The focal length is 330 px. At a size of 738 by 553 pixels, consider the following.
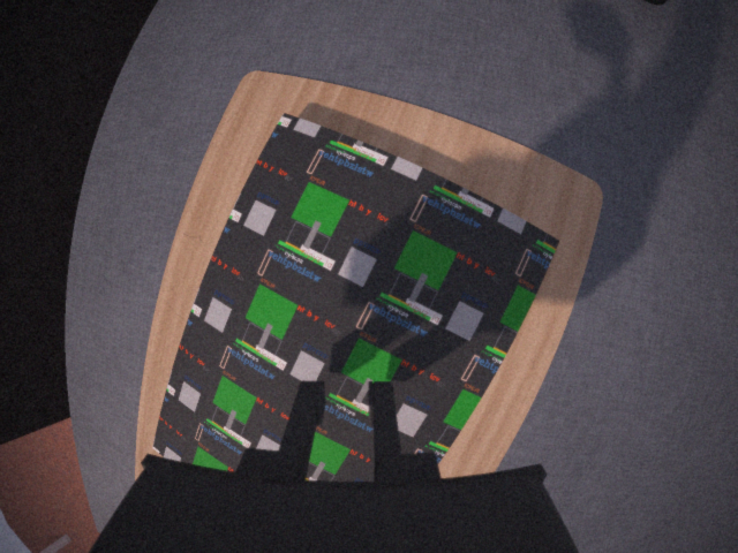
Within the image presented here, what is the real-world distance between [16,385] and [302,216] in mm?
582

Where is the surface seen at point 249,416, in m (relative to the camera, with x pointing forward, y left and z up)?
(0.166, 0.067, -0.079)

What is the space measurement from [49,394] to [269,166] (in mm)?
606

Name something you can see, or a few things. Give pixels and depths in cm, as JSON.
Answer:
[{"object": "book", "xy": [347, 305], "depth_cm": 15.9}]

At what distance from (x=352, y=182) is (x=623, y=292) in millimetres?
172

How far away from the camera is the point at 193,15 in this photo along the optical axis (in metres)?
0.193

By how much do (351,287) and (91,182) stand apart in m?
0.246

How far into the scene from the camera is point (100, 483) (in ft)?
0.682

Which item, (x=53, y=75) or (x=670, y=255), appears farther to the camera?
(x=53, y=75)

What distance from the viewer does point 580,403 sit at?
162mm

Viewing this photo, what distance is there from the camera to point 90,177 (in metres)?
0.203

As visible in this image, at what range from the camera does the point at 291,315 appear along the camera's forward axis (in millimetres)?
163

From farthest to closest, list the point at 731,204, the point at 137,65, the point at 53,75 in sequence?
the point at 53,75
the point at 137,65
the point at 731,204

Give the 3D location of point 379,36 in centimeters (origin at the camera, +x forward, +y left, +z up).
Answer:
(17.5, -0.7, 15.6)

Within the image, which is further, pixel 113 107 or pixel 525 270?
pixel 113 107

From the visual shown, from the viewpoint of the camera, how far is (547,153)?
0.164m

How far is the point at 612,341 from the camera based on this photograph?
160 mm

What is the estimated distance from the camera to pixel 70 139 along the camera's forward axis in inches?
13.48
